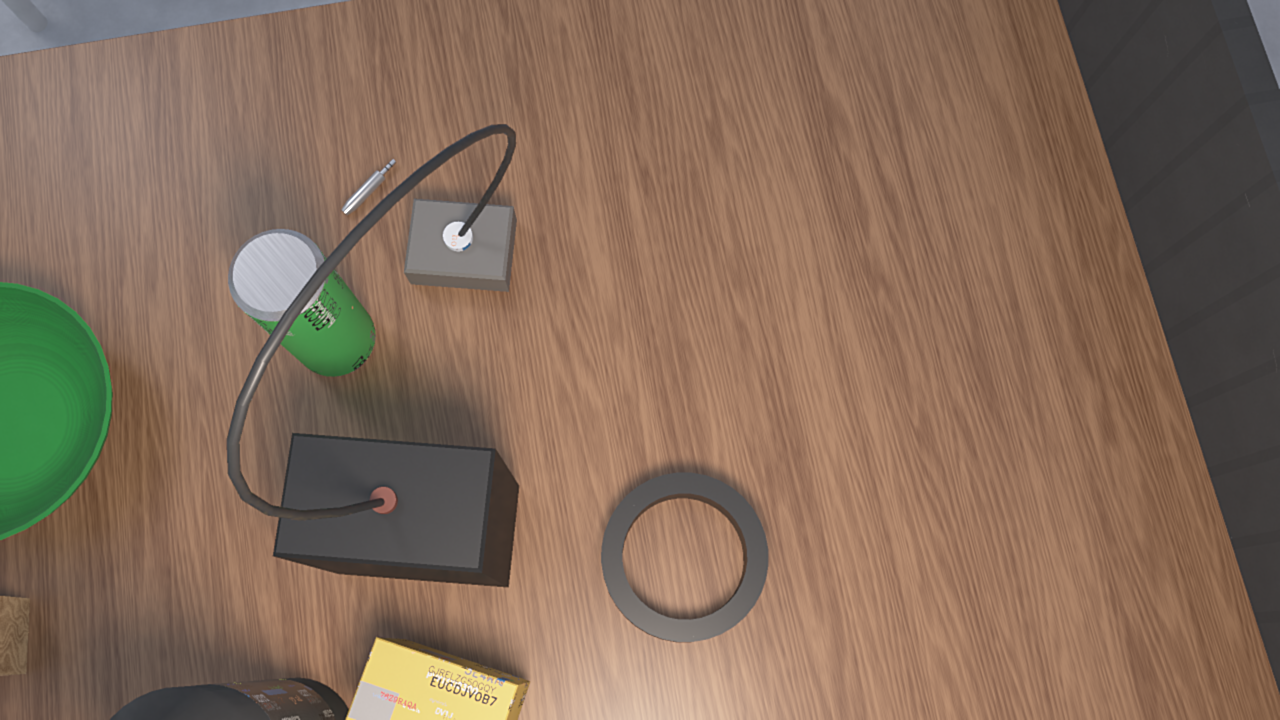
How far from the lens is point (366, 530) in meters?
0.567

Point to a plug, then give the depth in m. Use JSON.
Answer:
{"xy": [366, 189], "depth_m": 0.753}

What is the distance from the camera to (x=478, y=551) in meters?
0.565

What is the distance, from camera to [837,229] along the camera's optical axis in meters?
0.758

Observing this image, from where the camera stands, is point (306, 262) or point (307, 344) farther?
point (307, 344)

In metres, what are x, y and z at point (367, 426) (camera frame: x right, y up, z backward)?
(-0.176, -0.043, -0.720)

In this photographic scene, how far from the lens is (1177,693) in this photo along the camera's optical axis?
0.684 m

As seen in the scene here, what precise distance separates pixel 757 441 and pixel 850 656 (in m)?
0.144

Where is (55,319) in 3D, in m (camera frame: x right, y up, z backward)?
(-0.369, 0.026, -0.705)

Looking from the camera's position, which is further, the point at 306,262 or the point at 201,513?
the point at 201,513

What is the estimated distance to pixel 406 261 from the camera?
72.0 cm

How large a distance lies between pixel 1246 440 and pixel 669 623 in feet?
1.193

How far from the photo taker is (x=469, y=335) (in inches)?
28.99

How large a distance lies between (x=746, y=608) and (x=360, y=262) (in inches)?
13.36

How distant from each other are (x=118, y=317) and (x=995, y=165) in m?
0.600

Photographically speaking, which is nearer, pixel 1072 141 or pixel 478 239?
pixel 478 239

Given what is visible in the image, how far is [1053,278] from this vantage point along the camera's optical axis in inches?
29.57

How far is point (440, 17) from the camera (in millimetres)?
796
